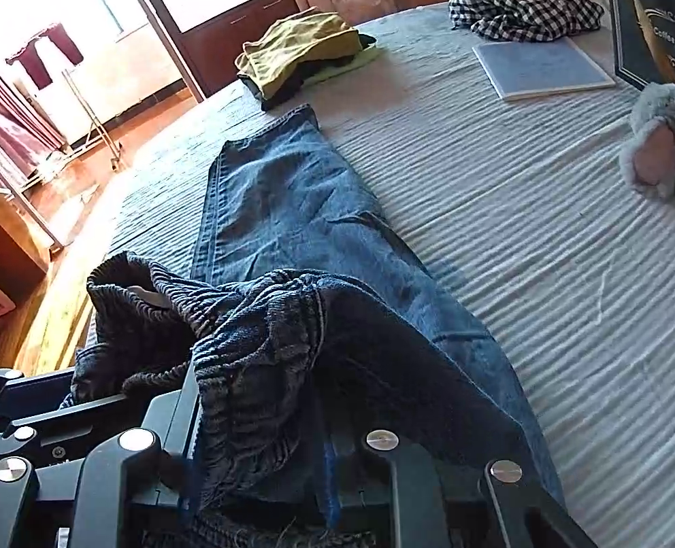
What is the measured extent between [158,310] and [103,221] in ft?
8.68

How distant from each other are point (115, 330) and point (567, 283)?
0.961 ft

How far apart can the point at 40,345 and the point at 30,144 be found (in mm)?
2807

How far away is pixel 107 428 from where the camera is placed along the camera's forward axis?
0.11m

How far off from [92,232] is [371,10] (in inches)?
82.14

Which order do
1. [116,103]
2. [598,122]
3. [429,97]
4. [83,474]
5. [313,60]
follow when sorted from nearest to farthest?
[83,474] → [598,122] → [429,97] → [313,60] → [116,103]

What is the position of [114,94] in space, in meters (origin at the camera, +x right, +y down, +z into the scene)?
(-2.184, -1.817, 3.495)

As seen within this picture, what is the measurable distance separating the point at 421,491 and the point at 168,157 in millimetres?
734

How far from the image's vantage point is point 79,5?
2.79 meters

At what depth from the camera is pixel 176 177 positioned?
0.61 m

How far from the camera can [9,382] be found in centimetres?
11.7

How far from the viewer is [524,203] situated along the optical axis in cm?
34.5

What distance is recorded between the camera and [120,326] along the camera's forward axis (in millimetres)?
138

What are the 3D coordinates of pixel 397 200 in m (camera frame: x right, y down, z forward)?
(0.059, -0.071, 0.403)

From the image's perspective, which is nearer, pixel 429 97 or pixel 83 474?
pixel 83 474

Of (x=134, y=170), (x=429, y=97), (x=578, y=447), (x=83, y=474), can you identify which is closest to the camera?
(x=83, y=474)

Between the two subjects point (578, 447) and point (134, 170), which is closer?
point (578, 447)

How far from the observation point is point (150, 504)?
0.193 feet

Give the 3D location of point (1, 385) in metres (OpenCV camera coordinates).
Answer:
(-0.122, 0.045, 0.115)

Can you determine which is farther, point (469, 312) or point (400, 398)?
point (469, 312)

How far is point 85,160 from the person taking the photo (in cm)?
339.1

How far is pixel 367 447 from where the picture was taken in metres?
0.08

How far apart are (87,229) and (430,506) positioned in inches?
112.02
